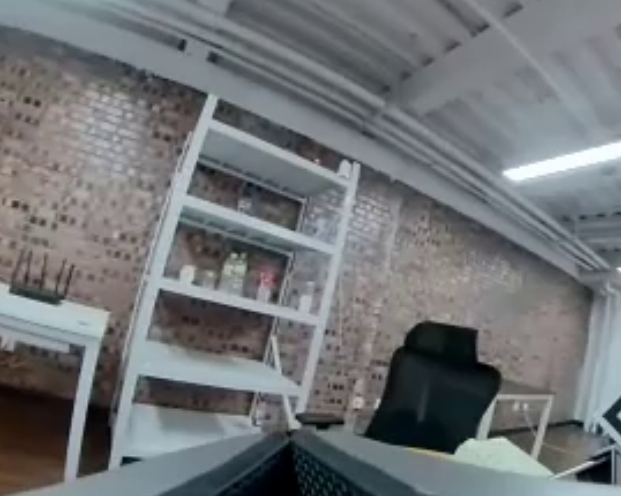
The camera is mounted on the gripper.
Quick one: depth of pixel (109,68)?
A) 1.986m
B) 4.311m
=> A
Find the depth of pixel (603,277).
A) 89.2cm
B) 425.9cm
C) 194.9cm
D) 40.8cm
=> B
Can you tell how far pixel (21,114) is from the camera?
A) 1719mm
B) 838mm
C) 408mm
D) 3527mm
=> A
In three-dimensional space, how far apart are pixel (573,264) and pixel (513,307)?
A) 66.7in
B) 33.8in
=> A
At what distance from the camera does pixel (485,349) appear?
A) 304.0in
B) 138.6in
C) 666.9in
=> B
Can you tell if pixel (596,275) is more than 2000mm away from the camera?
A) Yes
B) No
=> A
